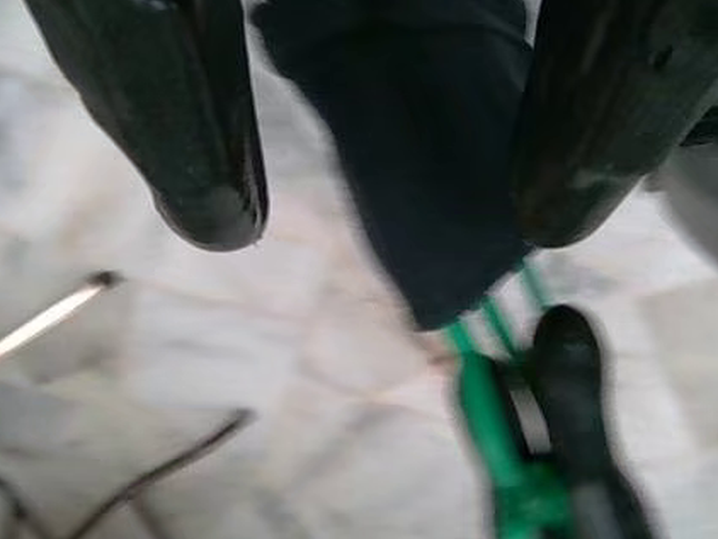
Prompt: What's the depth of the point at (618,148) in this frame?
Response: Around 0.07 m

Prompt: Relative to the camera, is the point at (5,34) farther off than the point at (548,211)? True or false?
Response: True

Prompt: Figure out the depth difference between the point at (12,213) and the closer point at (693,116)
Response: Around 0.93 m

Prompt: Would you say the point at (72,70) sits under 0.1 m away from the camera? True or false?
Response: True

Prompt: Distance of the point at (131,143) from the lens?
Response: Around 0.07 m

